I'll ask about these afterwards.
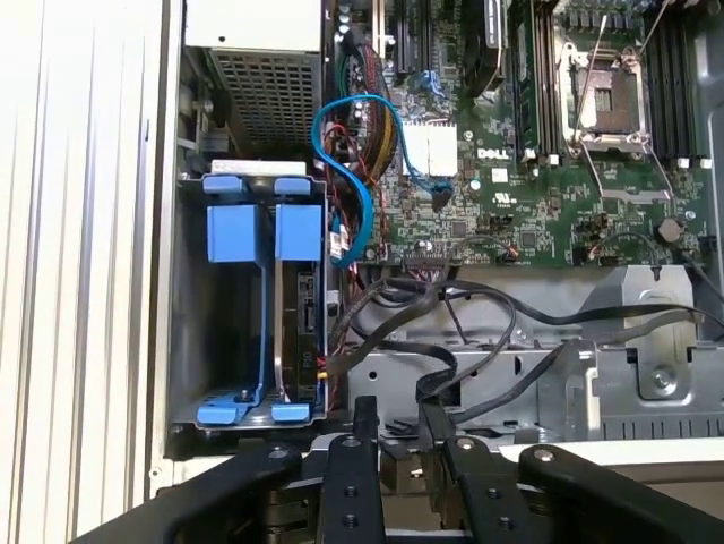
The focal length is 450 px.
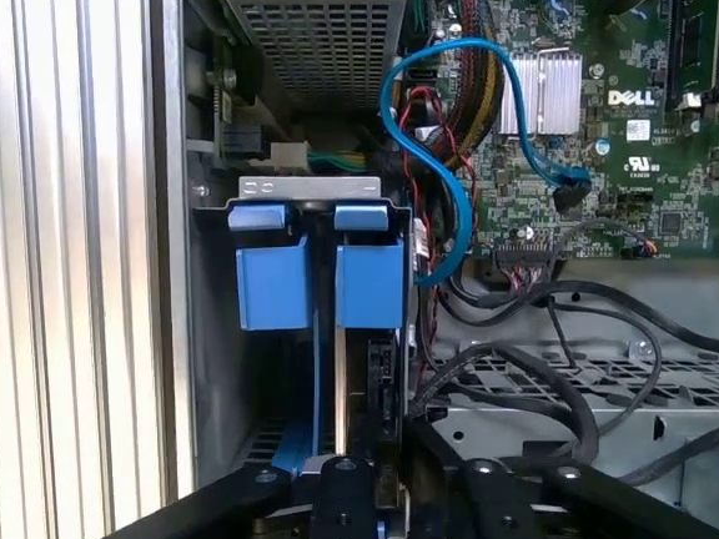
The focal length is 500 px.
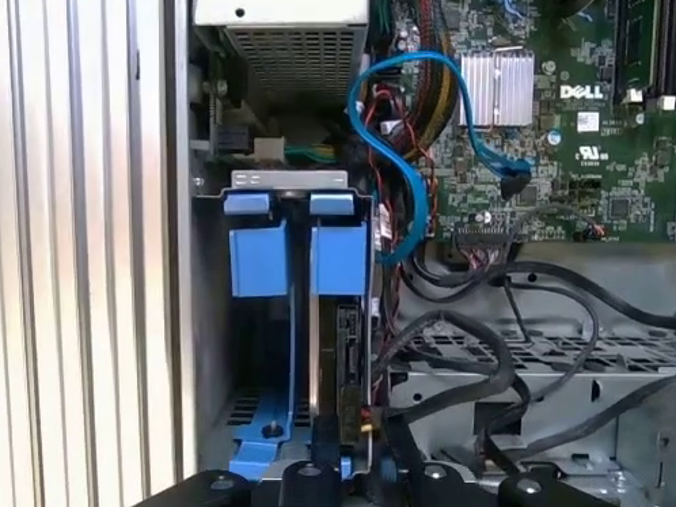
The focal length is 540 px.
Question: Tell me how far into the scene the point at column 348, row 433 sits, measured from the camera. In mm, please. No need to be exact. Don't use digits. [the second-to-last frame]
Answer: One hundred sixty millimetres

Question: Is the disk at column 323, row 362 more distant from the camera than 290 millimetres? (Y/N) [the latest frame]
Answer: N

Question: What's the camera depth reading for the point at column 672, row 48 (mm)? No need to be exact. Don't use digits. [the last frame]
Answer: Three hundred twenty-four millimetres

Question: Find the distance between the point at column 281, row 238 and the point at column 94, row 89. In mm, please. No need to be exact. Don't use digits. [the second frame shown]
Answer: Two hundred twenty-one millimetres

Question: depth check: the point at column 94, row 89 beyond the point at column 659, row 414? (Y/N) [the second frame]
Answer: Y

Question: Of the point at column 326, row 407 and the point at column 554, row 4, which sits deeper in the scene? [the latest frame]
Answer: The point at column 554, row 4

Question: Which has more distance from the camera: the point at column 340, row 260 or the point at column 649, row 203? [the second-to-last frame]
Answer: The point at column 649, row 203

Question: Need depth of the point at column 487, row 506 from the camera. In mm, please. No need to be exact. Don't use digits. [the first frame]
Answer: Eighty-six millimetres

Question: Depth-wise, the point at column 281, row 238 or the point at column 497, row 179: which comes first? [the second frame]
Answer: The point at column 281, row 238

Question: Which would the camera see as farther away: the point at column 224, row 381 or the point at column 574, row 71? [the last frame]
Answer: The point at column 574, row 71

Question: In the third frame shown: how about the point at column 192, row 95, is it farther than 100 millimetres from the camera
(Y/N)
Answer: Y

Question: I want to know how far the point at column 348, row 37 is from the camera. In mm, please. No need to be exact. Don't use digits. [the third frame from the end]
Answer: Three hundred millimetres

